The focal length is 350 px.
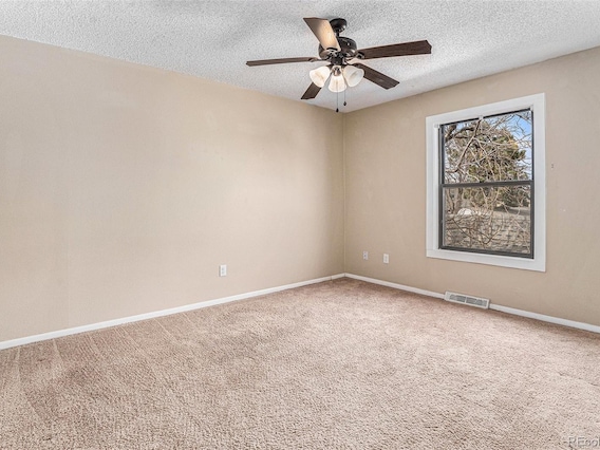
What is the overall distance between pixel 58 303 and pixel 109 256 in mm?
536

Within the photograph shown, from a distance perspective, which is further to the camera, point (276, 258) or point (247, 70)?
point (276, 258)

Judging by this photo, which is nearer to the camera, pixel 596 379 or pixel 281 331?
pixel 596 379

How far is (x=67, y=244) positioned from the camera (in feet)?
9.69

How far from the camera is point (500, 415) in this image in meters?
1.86

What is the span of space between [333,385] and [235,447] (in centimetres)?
75

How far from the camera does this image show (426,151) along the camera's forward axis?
4189 mm

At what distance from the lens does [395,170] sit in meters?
4.53

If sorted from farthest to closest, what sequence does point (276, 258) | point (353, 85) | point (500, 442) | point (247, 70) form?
point (276, 258) > point (247, 70) > point (353, 85) > point (500, 442)

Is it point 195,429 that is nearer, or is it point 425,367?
point 195,429

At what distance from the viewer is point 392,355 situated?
2.59 metres

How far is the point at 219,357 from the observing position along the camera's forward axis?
256 centimetres

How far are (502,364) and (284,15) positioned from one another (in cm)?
285

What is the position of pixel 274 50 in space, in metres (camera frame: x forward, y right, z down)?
(2.97, -0.22, -1.48)

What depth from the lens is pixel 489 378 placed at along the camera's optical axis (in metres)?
2.25

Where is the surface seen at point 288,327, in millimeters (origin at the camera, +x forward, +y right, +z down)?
(3167, -101, 930)

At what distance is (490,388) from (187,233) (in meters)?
2.93

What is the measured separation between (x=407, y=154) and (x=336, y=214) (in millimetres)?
1315

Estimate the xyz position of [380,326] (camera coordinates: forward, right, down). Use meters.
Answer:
(3.18, 0.73, 0.92)

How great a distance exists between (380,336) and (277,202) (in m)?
2.15

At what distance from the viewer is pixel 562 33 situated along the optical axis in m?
2.71

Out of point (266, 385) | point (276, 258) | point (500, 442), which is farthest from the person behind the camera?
point (276, 258)

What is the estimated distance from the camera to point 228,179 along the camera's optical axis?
3.97m
